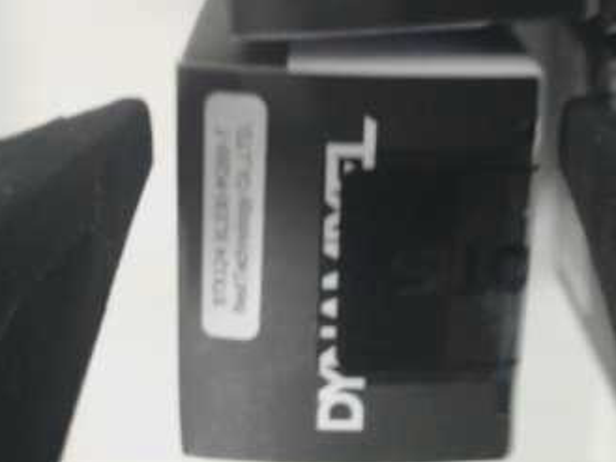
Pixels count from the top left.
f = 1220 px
would the box at (356, 171) be more than 3.2 inches across
Write 1 for yes and 0 for no. -> 0
What distance is the box at (356, 171) from the camera at? -> Its depth is about 6.0 inches.
